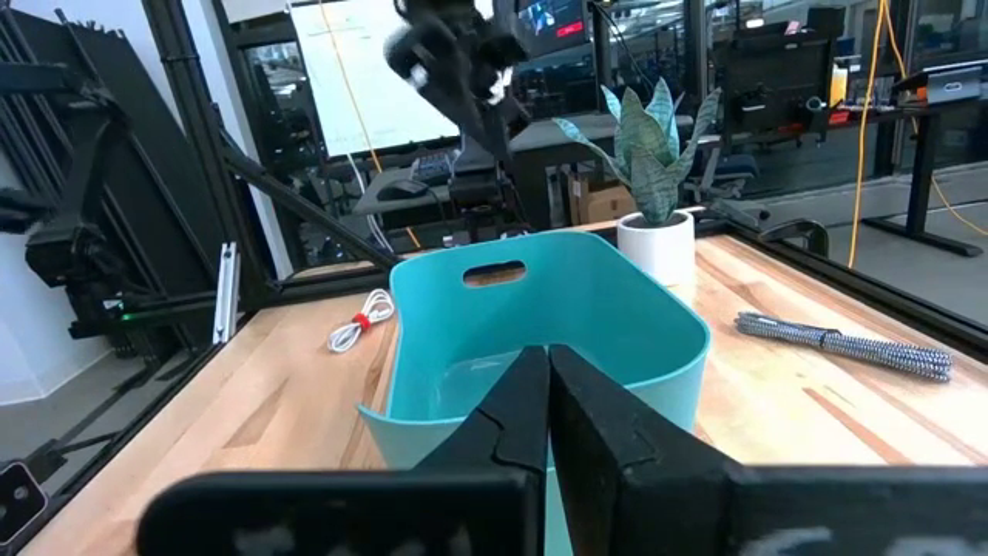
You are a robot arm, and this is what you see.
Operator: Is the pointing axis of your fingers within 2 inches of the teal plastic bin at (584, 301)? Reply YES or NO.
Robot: NO
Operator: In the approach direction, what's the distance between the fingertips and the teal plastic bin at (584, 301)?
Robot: around 31 centimetres
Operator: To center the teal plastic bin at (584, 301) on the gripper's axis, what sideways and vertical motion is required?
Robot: 6 centimetres to the right / 12 centimetres down
